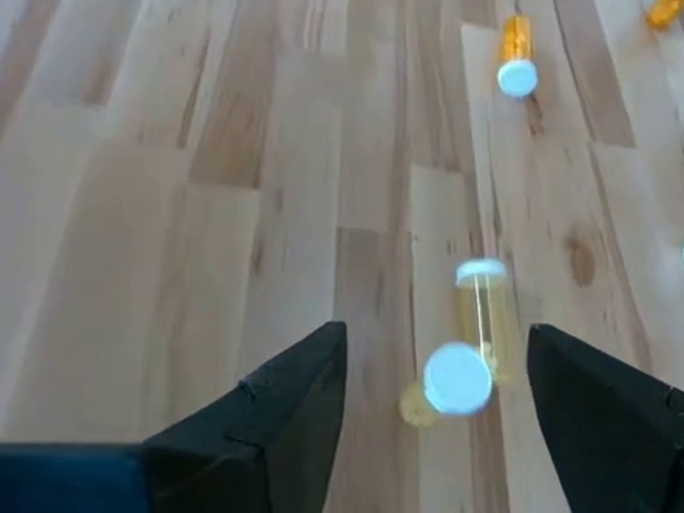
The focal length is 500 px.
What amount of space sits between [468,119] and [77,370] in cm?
26.7

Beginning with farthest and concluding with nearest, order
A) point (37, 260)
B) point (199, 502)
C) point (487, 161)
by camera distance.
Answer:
1. point (487, 161)
2. point (37, 260)
3. point (199, 502)

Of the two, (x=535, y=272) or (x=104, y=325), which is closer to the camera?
(x=104, y=325)

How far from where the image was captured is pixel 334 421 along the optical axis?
90 mm

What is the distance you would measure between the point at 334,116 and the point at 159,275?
143mm

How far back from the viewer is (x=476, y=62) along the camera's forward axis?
360 mm

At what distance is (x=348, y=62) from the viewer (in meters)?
0.342

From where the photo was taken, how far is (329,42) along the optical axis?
0.348 metres

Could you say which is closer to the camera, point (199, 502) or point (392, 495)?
point (199, 502)

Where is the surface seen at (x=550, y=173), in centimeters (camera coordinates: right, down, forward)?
(14.0, -5.6, 32.1)

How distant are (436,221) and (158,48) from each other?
8.01 inches

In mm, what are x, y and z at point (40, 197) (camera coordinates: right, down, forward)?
(-150, -30, 270)

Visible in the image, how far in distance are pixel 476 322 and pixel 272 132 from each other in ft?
0.538

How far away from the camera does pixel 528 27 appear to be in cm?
36.2

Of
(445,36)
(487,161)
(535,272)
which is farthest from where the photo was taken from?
(445,36)

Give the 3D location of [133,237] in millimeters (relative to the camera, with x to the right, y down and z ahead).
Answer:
(-104, -10, 267)

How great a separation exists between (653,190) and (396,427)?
0.248 m

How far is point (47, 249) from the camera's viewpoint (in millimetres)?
258

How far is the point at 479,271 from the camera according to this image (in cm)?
25.5

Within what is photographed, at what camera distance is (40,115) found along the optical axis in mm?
293

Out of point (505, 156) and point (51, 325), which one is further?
point (505, 156)

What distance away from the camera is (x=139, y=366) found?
0.239 m

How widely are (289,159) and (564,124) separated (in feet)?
0.653
